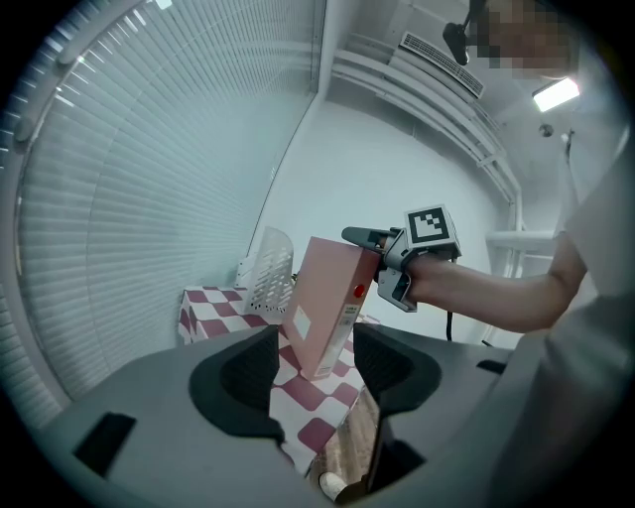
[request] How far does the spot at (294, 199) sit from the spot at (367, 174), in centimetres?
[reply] My estimate is 73.6 cm.
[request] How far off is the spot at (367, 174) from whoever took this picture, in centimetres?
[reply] The depth is 128.8 cm.
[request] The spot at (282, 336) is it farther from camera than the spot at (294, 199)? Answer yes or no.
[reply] No
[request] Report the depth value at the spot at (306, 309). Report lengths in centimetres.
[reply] About 37.3 cm from the camera.
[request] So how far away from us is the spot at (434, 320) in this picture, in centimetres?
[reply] Close to 119.9 cm.
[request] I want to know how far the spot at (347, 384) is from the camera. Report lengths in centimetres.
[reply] The camera is 29.5 cm from the spot at (347, 384).
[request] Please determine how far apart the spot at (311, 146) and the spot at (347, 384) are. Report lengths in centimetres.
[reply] Looks like 163.6 cm.
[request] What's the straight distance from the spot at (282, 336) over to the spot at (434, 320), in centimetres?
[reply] Roughly 155.2 cm.
